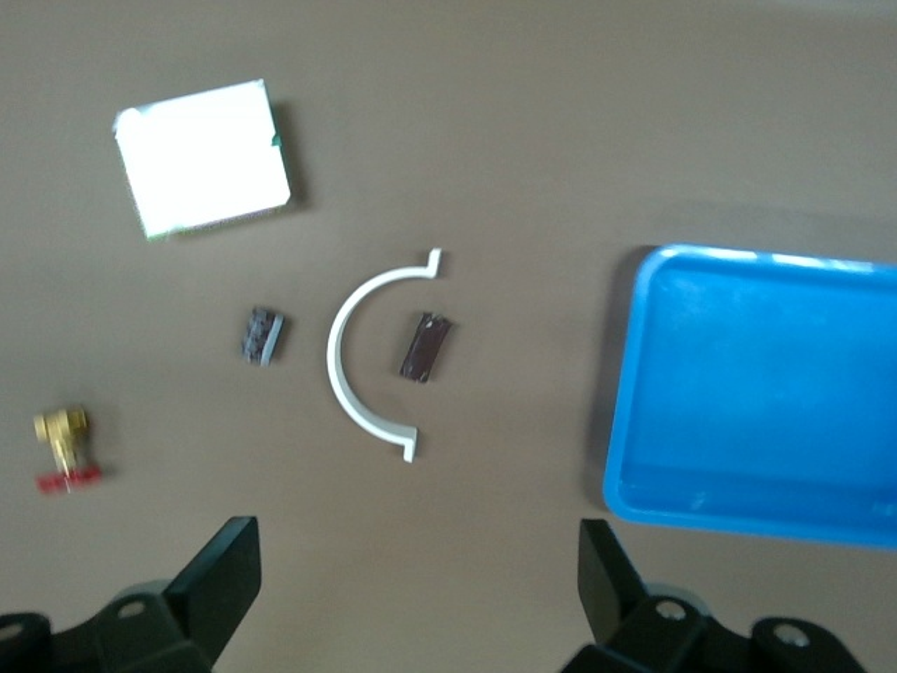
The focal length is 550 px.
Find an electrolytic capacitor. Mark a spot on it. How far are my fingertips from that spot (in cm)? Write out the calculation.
Where the fingertips would meet: pixel (418, 548), depth ≈ 16.4 cm
Electrolytic capacitor: pixel (259, 337), depth ≈ 49.2 cm
Forward = object depth - fingertip depth = 49.2 - 16.4 = 32.8 cm
Right of the fingertips ≈ -16.5 cm
Down from the fingertips ≈ -6.7 cm
Total distance = sqrt(forward^2 + right^2 + down^2) = sqrt(32.8^2 + (-16.5)^2 + (-6.7)^2) = 37.3 cm
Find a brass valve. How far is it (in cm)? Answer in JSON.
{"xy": [60, 440], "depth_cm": 51.9}
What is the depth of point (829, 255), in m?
0.502
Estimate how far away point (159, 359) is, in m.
0.526
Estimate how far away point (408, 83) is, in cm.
48.3
